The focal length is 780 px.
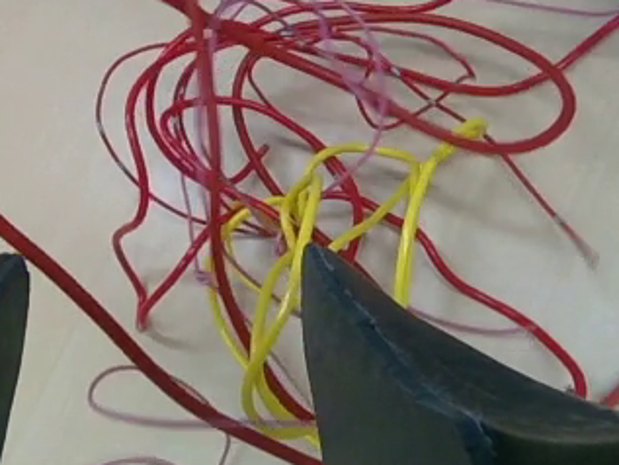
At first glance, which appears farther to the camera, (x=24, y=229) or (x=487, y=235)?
(x=24, y=229)

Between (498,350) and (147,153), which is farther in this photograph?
(147,153)

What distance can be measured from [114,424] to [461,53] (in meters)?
0.169

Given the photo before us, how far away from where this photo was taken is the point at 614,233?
23.3 centimetres

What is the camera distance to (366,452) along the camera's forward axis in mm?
101

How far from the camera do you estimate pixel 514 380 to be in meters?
0.090

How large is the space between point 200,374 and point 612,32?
0.549ft

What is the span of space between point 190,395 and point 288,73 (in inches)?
4.54

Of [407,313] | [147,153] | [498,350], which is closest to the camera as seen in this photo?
[407,313]

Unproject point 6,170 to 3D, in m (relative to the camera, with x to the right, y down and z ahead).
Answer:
(-0.122, -0.024, 0.298)

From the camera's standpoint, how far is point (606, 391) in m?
0.225

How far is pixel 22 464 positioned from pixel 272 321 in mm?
104

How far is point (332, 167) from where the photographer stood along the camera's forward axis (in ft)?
0.839

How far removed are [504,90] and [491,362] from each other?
0.552 feet

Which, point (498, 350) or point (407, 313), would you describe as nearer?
point (407, 313)

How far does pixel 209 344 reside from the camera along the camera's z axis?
0.846 feet

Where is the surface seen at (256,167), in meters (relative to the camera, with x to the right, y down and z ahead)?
(-0.018, -0.022, 0.262)

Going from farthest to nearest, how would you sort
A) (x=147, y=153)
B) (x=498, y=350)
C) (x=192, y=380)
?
(x=147, y=153), (x=192, y=380), (x=498, y=350)

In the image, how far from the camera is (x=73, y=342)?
0.894ft

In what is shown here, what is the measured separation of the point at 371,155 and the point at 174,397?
0.103 m

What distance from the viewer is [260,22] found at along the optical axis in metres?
0.272

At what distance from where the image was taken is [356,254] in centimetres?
25.1

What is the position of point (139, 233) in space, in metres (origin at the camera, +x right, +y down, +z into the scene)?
(-0.061, 0.000, 0.274)
